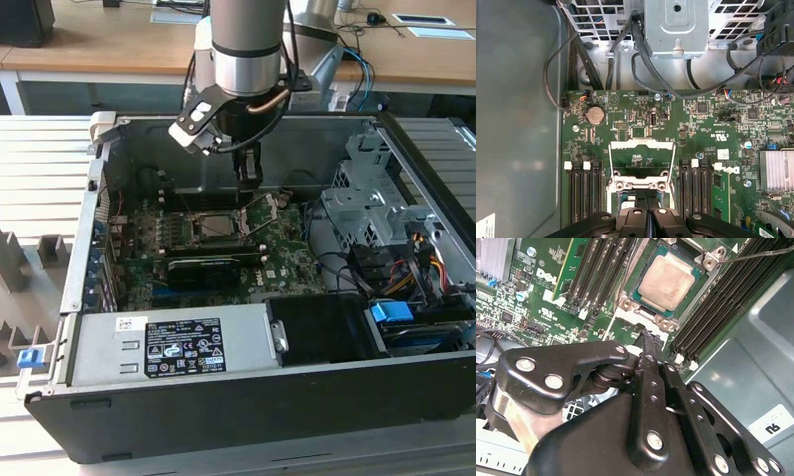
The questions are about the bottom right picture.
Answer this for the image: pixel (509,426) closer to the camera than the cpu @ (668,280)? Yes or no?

yes

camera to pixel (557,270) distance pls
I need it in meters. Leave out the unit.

0.186

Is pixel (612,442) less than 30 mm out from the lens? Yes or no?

no

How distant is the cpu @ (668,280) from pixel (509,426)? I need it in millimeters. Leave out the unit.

165

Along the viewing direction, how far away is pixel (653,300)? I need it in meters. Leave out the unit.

0.192

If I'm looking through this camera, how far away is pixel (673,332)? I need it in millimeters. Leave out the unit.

220

